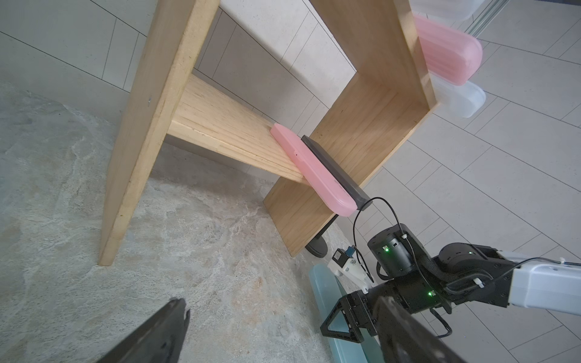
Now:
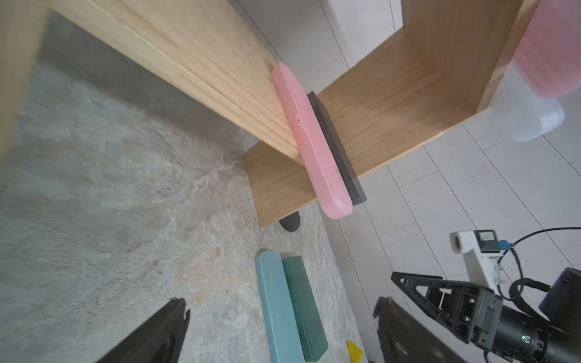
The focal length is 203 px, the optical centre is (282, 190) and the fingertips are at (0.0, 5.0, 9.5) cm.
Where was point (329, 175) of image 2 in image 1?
[330, 185]
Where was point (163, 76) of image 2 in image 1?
[213, 149]
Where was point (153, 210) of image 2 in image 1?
[205, 253]
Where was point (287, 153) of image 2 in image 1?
[294, 178]
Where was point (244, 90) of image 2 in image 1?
[255, 145]
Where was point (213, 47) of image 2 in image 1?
[232, 127]
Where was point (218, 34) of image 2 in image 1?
[233, 119]
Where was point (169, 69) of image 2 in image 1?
[215, 144]
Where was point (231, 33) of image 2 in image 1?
[239, 116]
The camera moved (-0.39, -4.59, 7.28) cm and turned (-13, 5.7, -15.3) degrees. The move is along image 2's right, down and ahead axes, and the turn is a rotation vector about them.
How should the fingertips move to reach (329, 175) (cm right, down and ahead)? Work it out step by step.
Match in image 1: (330, 185)
Lens distortion: small
Corrected for the turn = (330, 185) rotated by (13, -5.7, 15.3) degrees = (316, 149)
Disparity in y = 149 - 175 = -26 px
Pixels from centre = 149 - 190 = -41 px
Depth = (focal length * move down - pixels from centre * move ahead) / disparity = (203 * (-4.59) - (-41) * 7.28) / (-26) = (-931.77 - (-298.48)) / (-26) = -633.29 / (-26) = 24.4 cm
Right of the camera = (x - centre x) * depth / focal length = (329 - 282) * 24.4 / 203 = 5.6 cm
Down from the camera = (y - centre y) * depth / focal length = (175 - 190) * 24.4 / 203 = -1.8 cm
From the fingertips = (right, down, depth) - fingertips = (5.6, -1.8, 24.4) - (0.0, 5.0, 9.5) = (5.6, -6.8, 14.9) cm
Between the fingers? no
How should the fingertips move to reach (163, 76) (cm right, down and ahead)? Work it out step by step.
Match in image 1: (213, 149)
Lens distortion: small
Corrected for the turn = (213, 149) rotated by (13, -5.7, 15.3) degrees = (204, 73)
Disparity in x = 204 - 163 = 41 px
Pixels from centre = 204 - 282 = -78 px
Depth = (focal length * move right - pixels from centre * move ahead) / disparity = (203 * (-0.39) - (-78) * 7.28) / 41 = (-79.17 - (-567.84)) / 41 = 488.67 / 41 = 11.9 cm
Right of the camera ≈ -7.0 cm
Down from the camera ≈ -6.3 cm
From the fingertips = (right, down, depth) - fingertips = (-7.0, -6.3, 11.9) - (0.0, 5.0, 9.5) = (-7.0, -11.3, 2.4) cm
Between the fingers? no
